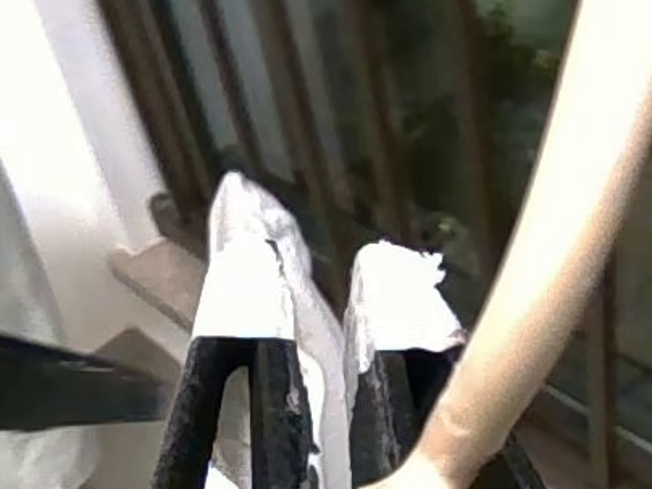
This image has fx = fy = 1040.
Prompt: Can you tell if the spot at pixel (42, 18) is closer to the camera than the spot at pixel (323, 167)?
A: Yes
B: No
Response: B

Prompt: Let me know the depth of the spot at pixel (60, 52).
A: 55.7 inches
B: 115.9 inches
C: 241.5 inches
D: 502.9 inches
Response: A

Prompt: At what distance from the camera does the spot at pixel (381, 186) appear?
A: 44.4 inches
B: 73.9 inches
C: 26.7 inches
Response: A

